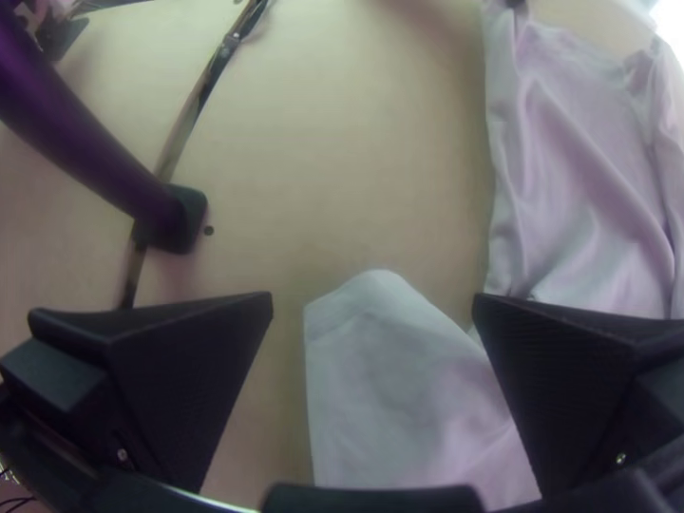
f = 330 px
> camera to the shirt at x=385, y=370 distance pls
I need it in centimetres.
The camera is 16.4 cm from the shirt at x=385, y=370.
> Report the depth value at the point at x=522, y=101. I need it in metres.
It's 0.238 m away.
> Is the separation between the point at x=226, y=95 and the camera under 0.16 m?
no
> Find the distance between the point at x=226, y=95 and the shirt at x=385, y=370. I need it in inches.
Estimated: 9.0 in.
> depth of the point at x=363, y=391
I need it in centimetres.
Maybe 16.4 cm.
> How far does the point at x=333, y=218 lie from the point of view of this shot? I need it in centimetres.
Roughly 21.1 cm from the viewpoint.
